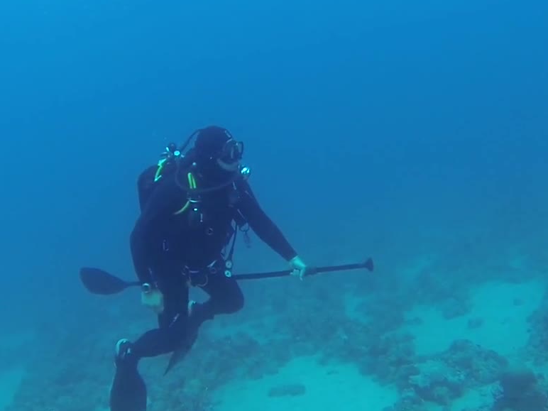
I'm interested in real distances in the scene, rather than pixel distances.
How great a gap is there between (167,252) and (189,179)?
0.86 m

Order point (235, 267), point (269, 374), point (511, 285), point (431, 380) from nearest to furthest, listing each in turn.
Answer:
point (431, 380)
point (269, 374)
point (511, 285)
point (235, 267)

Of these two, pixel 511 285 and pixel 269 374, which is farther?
pixel 511 285

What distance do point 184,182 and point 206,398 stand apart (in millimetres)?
6588

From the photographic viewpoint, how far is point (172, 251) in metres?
5.38

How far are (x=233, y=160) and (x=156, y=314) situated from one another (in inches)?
78.0

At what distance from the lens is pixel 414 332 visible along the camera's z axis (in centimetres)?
1247

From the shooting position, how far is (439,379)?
29.4 feet

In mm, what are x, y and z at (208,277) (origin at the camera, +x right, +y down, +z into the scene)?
(-771, 835, 5801)

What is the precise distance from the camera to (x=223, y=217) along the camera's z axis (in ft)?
17.8

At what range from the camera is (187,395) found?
9.13m

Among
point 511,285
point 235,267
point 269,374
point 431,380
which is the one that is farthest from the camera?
point 235,267

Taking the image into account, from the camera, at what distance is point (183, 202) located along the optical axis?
5.12 meters

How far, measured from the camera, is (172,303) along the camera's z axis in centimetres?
548

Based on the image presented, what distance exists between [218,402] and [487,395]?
5.30 meters

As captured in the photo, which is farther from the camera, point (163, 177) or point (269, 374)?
point (269, 374)

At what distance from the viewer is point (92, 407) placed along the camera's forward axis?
40.1ft

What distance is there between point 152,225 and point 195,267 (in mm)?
801

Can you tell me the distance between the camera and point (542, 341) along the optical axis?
9981mm

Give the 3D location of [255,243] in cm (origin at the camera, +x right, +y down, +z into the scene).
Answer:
(-118, 233, 3046)

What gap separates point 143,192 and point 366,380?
264 inches

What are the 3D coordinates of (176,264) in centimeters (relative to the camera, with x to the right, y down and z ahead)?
(-107, 65, 544)

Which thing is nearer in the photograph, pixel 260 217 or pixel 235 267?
pixel 260 217
